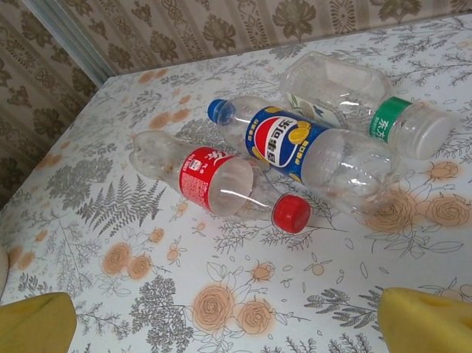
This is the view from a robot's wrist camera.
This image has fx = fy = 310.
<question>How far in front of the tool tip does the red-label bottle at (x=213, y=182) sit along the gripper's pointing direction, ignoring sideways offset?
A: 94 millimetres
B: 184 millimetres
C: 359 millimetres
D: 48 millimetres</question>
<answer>B</answer>
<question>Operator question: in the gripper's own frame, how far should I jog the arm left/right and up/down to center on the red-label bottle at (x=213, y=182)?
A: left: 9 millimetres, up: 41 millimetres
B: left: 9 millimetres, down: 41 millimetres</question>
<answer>B</answer>
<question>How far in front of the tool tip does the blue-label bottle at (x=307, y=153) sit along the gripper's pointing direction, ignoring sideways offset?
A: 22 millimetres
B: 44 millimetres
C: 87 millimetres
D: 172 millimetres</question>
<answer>D</answer>
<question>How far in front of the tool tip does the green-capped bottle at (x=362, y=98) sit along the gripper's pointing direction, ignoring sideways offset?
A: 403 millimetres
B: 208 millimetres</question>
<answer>B</answer>
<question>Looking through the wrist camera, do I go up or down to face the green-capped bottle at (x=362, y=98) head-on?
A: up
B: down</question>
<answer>A</answer>
